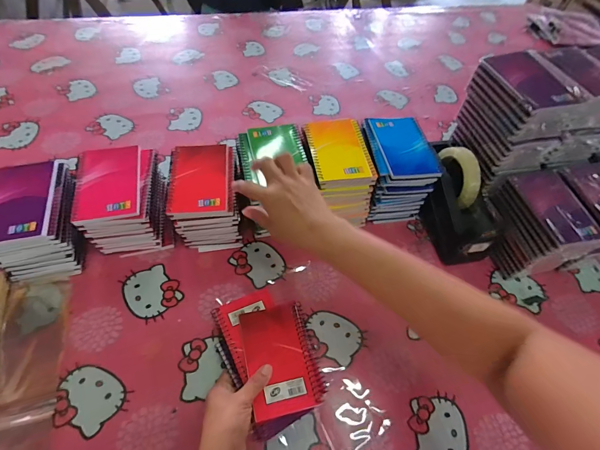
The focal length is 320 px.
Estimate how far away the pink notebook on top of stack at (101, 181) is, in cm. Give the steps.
Edge pixels: (105, 148), (105, 220)
Actual size ~ 10.2 cm
Apparent size = 220 - 148 = 72 px
Depth = focal length * actual size / apparent size = 320 * 10.2 / 72 = 45.3 cm
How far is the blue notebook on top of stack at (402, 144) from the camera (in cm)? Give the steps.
Edge pixels: (364, 120), (440, 176)
Actual size ~ 15.2 cm
Apparent size = sqrt((440 - 364)**2 + (176 - 120)**2) = 94 px
Depth = focal length * actual size / apparent size = 320 * 15.2 / 94 = 51.7 cm
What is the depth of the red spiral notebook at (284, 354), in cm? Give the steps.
Edge pixels: (266, 309), (292, 414)
Actual size ~ 14.2 cm
Apparent size = sqrt((292 - 266)**2 + (414 - 309)**2) = 108 px
Depth = focal length * actual size / apparent size = 320 * 14.2 / 108 = 42.1 cm
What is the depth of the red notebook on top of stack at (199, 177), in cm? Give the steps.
Edge pixels: (198, 145), (198, 217)
Actual size ~ 10.8 cm
Apparent size = 217 - 145 = 72 px
Depth = focal length * actual size / apparent size = 320 * 10.8 / 72 = 48.0 cm
